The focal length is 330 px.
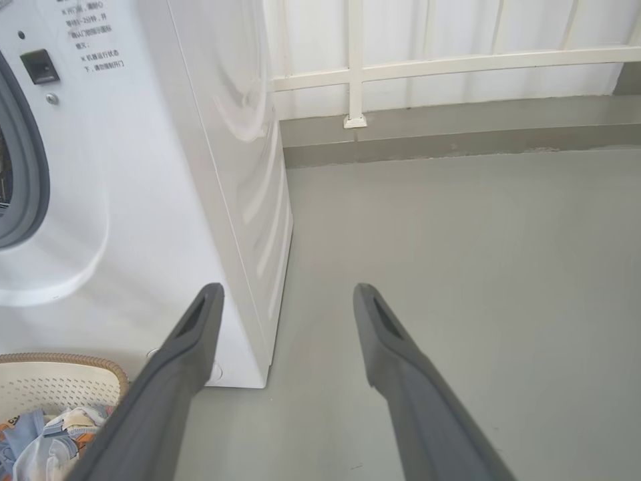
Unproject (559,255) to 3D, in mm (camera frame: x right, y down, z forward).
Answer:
(446, 28, 670)

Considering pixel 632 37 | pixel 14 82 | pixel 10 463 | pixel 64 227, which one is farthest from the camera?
pixel 632 37

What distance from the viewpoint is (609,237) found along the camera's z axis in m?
0.70

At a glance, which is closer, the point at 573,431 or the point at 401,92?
the point at 573,431

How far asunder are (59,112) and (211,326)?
0.26 metres

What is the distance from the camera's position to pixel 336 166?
1.02m

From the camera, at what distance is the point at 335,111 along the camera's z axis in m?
1.10

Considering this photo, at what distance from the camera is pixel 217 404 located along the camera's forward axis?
0.48 meters

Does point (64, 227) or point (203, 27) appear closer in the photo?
point (203, 27)

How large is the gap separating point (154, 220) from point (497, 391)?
0.49 meters

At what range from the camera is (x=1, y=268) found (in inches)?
13.75

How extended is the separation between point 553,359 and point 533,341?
34mm

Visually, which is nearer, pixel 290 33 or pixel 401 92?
pixel 290 33

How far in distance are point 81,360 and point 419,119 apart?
104.1 cm

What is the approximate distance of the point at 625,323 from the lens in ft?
1.80

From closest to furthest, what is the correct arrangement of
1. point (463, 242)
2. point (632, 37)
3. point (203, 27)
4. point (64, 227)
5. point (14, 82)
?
point (14, 82) < point (203, 27) < point (64, 227) < point (463, 242) < point (632, 37)

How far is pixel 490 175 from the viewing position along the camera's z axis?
906mm

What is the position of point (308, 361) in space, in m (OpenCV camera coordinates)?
(-0.019, 0.190, 0.525)

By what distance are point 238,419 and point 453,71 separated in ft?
3.35

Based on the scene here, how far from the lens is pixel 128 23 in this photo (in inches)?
7.04

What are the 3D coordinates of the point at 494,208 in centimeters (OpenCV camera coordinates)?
(38.9, -7.2, 79.7)

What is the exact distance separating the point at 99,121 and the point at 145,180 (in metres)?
0.05

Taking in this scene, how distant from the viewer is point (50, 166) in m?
0.26
